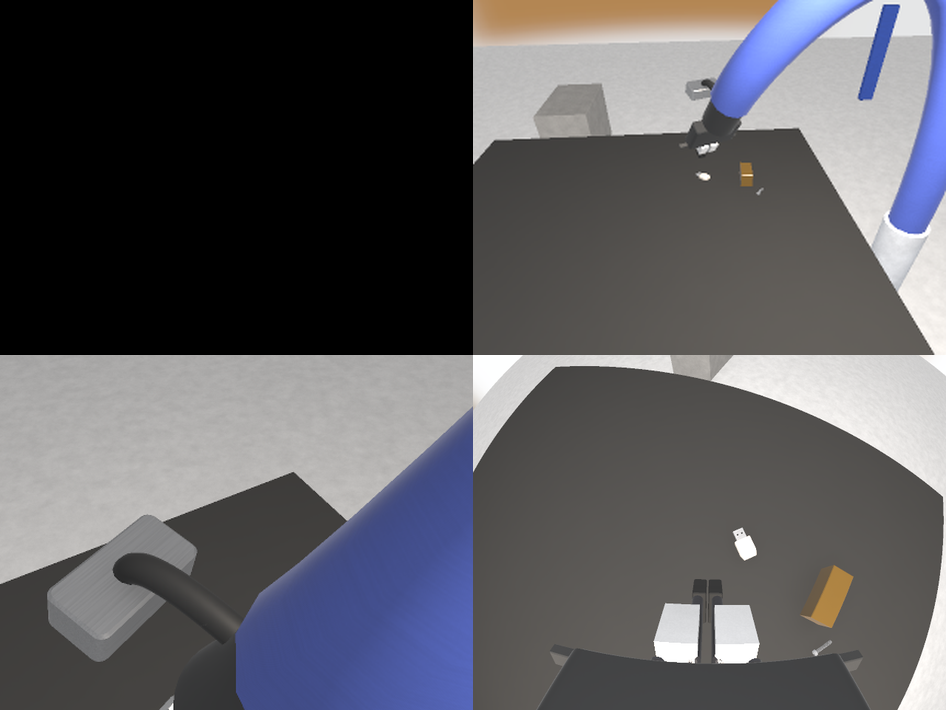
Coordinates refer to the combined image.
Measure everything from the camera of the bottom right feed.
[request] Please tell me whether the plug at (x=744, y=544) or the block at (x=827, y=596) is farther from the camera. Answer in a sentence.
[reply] For the plug at (x=744, y=544) versus the block at (x=827, y=596), the deeper object is the plug.
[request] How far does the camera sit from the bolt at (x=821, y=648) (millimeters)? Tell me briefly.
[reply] The bolt at (x=821, y=648) sits 216 millimeters from the camera.
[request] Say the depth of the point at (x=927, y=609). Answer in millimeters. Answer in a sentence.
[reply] The photo places the point at (x=927, y=609) at a depth of 218 millimeters.
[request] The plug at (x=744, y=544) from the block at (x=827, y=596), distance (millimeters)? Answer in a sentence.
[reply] Between the plug at (x=744, y=544) and the block at (x=827, y=596), the distance is 106 millimeters.
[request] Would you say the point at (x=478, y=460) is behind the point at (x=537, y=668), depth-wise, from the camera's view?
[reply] yes
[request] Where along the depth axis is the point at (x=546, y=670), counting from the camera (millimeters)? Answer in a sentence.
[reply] The camera is separated from the point at (x=546, y=670) by 220 millimeters.
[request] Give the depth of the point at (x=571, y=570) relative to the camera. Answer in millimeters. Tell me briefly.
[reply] The point at (x=571, y=570) is at a depth of 258 millimeters.
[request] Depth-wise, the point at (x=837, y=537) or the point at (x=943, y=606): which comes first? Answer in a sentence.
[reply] Of the point at (x=837, y=537) and the point at (x=943, y=606), the one in front from the camera's view is the point at (x=837, y=537).
